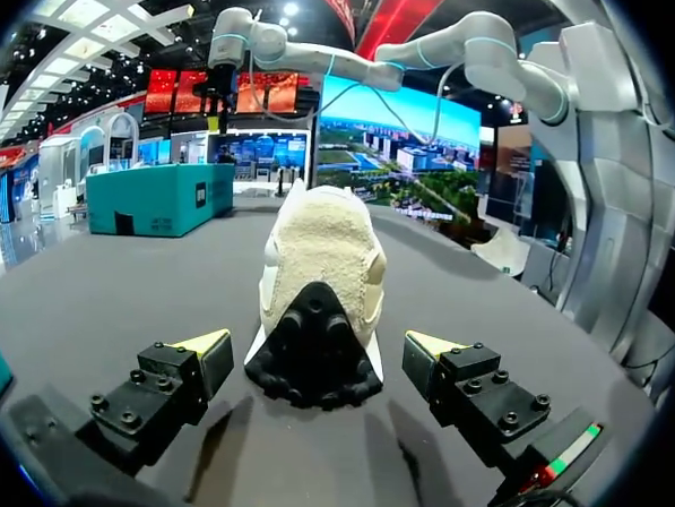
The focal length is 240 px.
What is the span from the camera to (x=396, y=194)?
7.693 feet

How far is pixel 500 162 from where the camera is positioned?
3.95 meters

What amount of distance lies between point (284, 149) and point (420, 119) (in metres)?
4.34

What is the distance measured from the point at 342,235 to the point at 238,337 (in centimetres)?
13.0

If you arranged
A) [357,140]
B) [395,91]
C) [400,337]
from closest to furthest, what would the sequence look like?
1. [400,337]
2. [395,91]
3. [357,140]

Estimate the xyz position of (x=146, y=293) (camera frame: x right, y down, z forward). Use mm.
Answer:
(-211, 46, 200)

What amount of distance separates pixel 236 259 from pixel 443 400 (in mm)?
317

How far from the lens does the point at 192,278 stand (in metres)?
0.25

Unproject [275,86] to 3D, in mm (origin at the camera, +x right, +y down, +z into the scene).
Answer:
(-1555, -4258, 4886)

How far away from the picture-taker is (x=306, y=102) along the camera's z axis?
525.3 cm

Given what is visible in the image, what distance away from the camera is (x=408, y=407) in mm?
124

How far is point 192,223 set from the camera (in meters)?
0.43

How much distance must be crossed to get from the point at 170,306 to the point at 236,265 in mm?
122

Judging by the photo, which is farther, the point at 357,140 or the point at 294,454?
the point at 357,140

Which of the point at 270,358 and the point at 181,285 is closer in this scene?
the point at 270,358

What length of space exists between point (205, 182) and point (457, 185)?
2.63 m

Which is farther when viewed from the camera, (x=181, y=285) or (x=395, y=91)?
(x=395, y=91)

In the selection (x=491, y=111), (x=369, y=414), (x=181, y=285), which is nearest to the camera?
(x=369, y=414)

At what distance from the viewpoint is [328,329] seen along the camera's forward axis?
0.323ft

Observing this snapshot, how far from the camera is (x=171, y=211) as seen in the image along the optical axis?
365mm

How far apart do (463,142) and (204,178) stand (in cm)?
268.1

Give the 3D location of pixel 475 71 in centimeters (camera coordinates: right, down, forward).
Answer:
(27.8, -35.6, 31.1)

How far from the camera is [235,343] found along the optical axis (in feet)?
0.55
